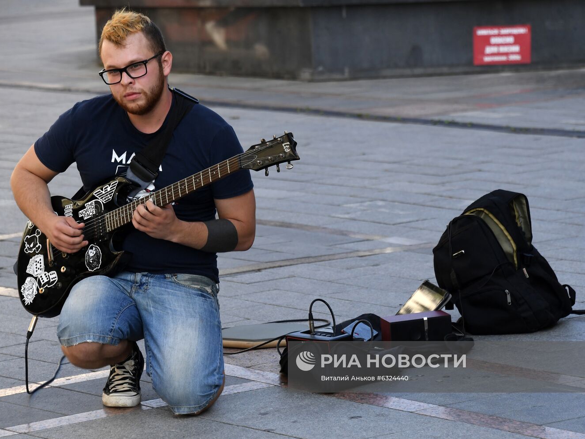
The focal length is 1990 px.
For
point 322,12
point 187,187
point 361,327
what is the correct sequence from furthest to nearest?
1. point 322,12
2. point 361,327
3. point 187,187

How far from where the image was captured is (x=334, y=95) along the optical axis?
31.1 m

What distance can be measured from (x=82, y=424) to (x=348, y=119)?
1868 centimetres

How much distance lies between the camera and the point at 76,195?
8904 mm

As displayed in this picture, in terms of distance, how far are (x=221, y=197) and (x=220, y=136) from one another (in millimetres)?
270

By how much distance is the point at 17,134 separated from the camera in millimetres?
24492

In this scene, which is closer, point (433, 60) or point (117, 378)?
point (117, 378)

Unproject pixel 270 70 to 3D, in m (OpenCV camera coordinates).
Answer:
(-0.39, -2.63, 35.22)

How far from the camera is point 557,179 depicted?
1812cm

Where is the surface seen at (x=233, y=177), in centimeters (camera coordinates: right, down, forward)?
(-24, -17, 830)

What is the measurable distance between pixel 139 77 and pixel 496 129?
1606cm

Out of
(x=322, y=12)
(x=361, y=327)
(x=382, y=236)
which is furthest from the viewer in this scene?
(x=322, y=12)

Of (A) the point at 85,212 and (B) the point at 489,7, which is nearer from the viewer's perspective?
(A) the point at 85,212

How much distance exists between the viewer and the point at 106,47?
834 centimetres

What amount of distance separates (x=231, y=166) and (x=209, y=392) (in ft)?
3.21

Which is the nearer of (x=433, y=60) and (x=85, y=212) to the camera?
(x=85, y=212)

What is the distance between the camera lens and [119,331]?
8209 millimetres

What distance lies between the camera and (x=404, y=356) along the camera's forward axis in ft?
29.8

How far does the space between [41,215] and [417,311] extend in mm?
2248

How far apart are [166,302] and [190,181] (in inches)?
26.0

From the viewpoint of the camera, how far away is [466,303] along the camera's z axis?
33.1ft

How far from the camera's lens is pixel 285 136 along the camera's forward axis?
25.0 ft

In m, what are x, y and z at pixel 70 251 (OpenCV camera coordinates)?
(-0.94, 0.14, 8.44)
